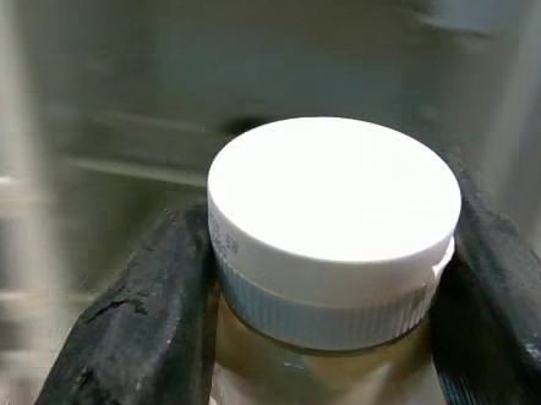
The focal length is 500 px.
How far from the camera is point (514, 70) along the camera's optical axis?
1.081ft

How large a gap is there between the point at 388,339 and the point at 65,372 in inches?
1.68

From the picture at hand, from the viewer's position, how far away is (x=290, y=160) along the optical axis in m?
0.078

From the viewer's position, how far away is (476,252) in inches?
2.68

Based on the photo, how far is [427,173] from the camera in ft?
0.247

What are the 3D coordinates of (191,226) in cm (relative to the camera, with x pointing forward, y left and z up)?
(7.8, 1.2, -0.4)

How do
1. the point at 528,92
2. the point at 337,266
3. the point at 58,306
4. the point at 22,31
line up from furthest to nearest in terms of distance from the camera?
the point at 58,306 > the point at 22,31 > the point at 528,92 > the point at 337,266

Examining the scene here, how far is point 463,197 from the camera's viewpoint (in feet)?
0.256

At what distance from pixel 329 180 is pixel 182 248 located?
24mm

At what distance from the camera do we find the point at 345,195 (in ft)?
0.232

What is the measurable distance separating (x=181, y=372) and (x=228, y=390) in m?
0.026

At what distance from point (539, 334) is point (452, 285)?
0.015 metres

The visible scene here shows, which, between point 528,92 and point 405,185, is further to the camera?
point 528,92

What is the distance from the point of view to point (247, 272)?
67mm

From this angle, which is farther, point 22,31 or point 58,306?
point 58,306

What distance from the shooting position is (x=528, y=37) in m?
0.314

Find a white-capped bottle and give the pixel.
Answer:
(331, 266)

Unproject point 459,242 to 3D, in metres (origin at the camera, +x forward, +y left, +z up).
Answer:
(0.071, -0.027, -0.006)
